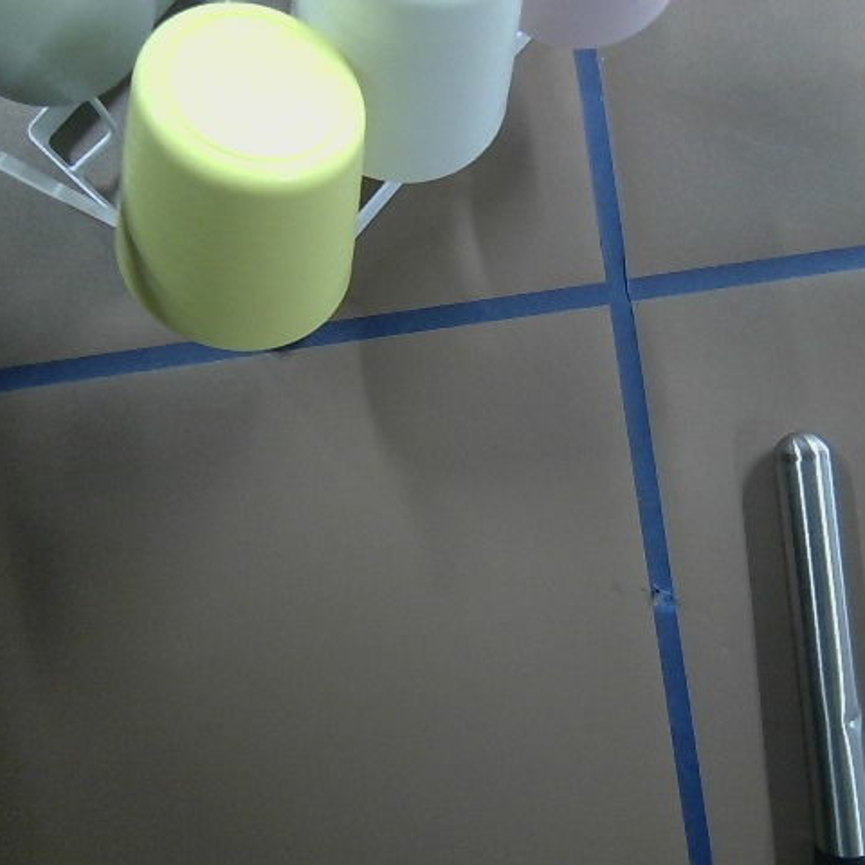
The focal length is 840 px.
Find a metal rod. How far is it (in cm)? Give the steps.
Location: (838, 755)
Edge pixels: (801, 650), (851, 645)
Size in the image = √((851 - 801)² + (650 - 645)²) = 50 px
Physical size ≈ 2.0 cm
Depth = focal length × physical size / size in the image = 840 × 2.0 / 50 = 33.6 cm
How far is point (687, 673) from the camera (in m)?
0.36
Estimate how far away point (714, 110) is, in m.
0.36
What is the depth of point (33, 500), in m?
0.36
